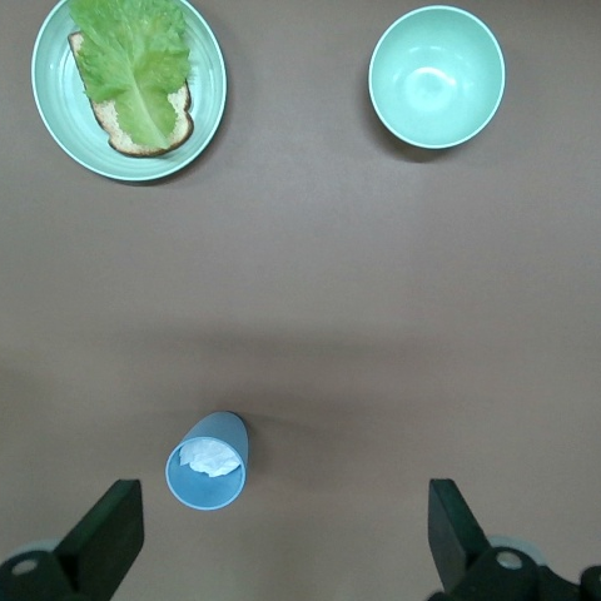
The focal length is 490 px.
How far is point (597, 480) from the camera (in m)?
0.602
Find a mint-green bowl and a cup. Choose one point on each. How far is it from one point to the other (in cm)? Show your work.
Mint-green bowl: pixel (437, 74), depth ≈ 51.0 cm
Cup: pixel (207, 493), depth ≈ 51.0 cm
Difference across the image ≈ 50.6 cm
Depth difference = 51.0 - 51.0 = 0.0 cm
Straight-line distance = √(difference across the image² + depth difference²) = √(50.6² + 0.0²) = 50.6 cm
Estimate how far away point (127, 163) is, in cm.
52.0
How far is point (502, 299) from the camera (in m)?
0.562
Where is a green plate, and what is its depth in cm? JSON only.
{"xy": [65, 109], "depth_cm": 50.8}
